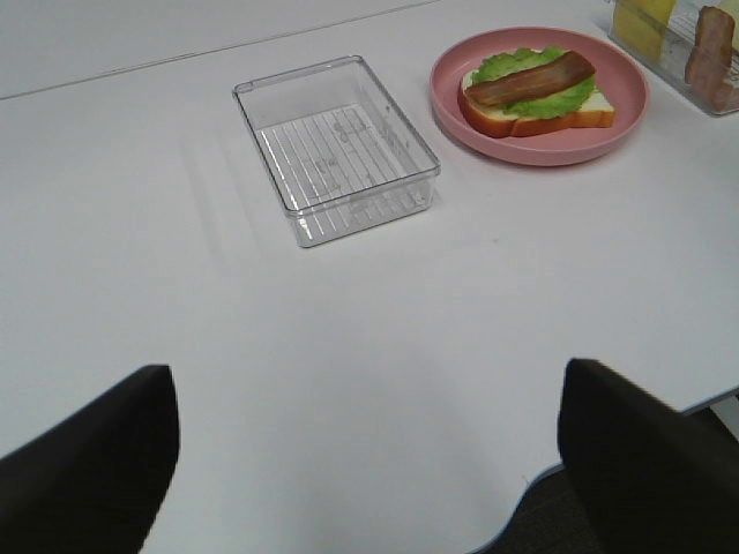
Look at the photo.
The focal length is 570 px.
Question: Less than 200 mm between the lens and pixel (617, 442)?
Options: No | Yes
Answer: Yes

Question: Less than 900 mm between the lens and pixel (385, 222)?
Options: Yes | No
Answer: Yes

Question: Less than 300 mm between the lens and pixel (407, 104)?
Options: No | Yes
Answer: No

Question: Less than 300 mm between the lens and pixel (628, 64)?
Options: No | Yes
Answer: No

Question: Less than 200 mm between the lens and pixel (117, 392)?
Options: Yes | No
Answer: Yes

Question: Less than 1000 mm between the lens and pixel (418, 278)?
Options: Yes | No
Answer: Yes

